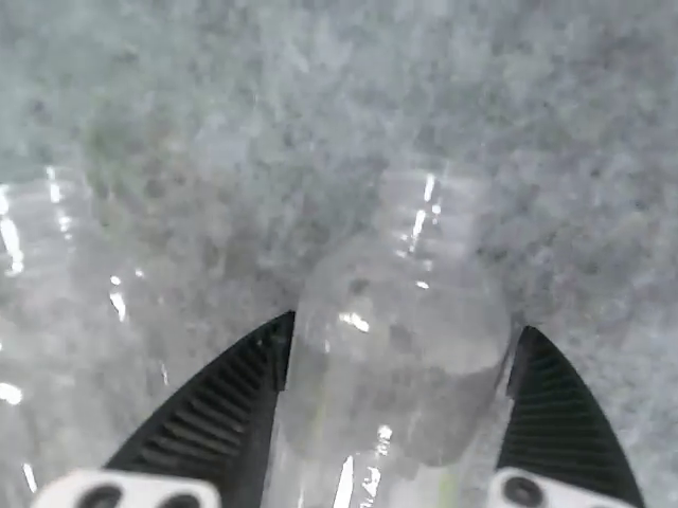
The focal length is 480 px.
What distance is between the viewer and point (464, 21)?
95 mm

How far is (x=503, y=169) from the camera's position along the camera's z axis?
107mm

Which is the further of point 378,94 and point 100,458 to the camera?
point 100,458

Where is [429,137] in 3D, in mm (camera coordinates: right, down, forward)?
(18, -26, 104)

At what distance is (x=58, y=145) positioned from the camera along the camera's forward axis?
4.11 inches

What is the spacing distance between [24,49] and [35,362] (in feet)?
0.254

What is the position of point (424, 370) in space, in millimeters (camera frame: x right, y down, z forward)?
(18, 28, 116)

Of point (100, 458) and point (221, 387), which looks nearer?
point (221, 387)

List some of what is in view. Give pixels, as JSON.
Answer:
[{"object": "bare bottle", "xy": [396, 414]}]

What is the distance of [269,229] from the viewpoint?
11.2 centimetres

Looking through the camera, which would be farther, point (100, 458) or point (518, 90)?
point (100, 458)

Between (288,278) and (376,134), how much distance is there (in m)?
0.040

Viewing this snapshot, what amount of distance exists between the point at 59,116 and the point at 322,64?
5.7cm

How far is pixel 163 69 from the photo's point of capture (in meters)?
0.099

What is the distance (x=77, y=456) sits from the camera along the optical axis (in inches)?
5.41

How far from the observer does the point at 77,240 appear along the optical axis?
113 millimetres

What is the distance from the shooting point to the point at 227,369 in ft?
0.336

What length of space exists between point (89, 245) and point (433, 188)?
81mm
